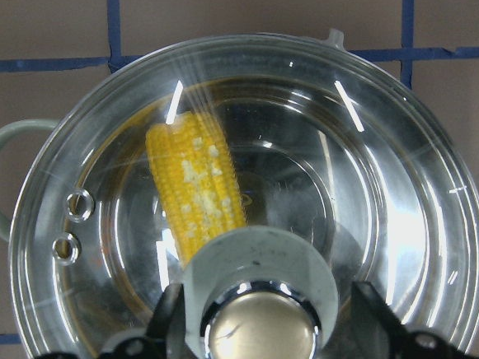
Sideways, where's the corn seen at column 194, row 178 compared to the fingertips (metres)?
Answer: It comes to 0.039 m to the left.
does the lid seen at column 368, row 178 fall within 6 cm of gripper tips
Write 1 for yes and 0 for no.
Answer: 0
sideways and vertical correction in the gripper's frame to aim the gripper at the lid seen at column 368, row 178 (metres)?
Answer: Move the gripper 0.067 m to the right and 0.040 m up.
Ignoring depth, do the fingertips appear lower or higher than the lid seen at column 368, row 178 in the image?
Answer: The fingertips are lower in the image.
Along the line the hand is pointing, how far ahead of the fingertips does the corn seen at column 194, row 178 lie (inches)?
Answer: 3.0 in ahead.
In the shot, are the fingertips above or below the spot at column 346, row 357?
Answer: In the shot, the fingertips are above the spot at column 346, row 357.
